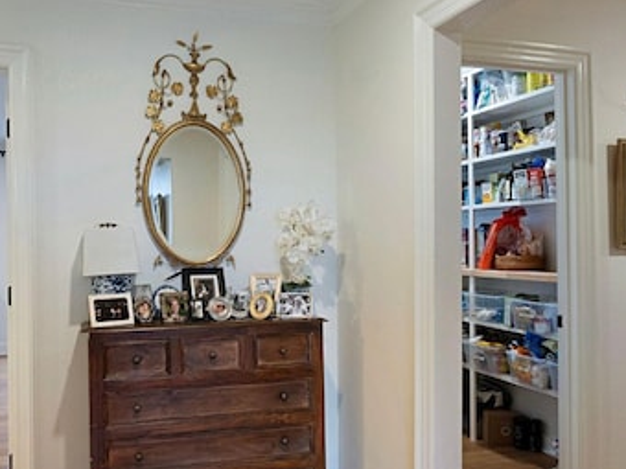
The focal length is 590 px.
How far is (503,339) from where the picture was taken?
13.1 feet

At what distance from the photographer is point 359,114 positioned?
272 centimetres

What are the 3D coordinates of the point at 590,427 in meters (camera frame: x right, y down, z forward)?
(1.22, 0.86, 2.76)

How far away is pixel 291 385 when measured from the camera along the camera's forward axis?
250 centimetres

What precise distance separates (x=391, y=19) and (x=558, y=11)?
85 centimetres

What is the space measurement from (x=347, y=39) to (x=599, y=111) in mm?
1190

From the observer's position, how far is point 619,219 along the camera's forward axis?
2778 millimetres

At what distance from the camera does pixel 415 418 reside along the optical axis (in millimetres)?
2289

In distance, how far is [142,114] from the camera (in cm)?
265

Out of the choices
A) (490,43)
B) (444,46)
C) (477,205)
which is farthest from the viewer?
(477,205)

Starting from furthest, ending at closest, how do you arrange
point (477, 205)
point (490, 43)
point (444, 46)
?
point (477, 205), point (490, 43), point (444, 46)

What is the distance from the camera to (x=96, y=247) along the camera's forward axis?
243 cm

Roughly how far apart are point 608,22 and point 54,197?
8.60 feet

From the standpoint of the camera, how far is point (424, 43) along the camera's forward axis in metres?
2.21

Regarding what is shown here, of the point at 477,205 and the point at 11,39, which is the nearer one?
the point at 11,39

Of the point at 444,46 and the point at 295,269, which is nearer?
the point at 444,46

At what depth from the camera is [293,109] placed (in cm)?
292

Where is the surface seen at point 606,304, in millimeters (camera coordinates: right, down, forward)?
(1298, 312, 2769)

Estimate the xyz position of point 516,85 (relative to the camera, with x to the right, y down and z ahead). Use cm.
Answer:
(120, -89, 365)

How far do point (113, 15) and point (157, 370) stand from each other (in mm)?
1571

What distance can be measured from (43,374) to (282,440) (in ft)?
3.49

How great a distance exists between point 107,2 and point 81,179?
31.4 inches
